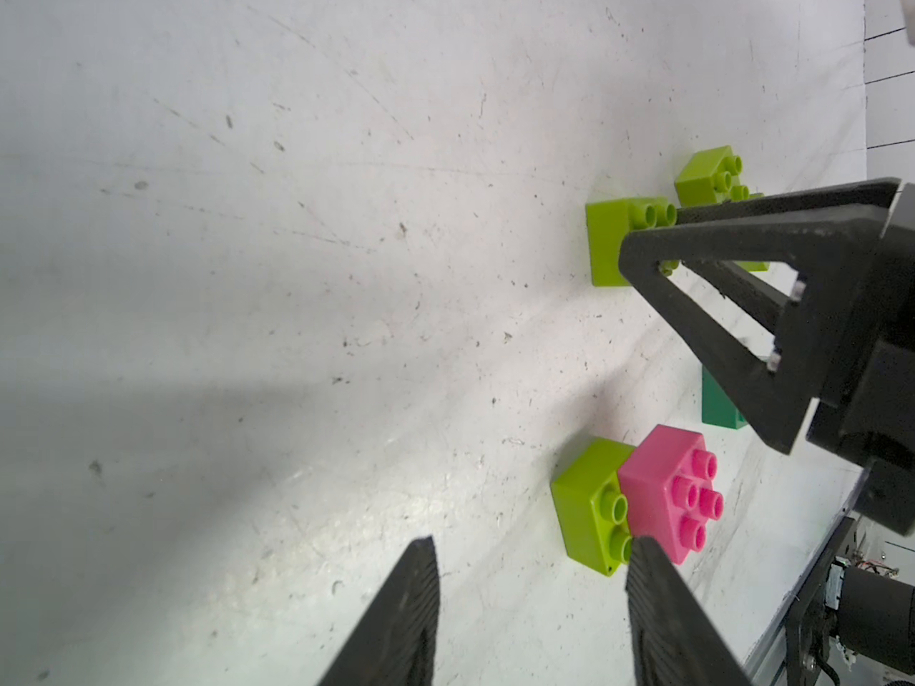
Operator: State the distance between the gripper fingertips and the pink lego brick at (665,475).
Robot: Around 8.6 cm
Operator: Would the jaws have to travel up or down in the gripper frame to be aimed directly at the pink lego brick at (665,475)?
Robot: Down
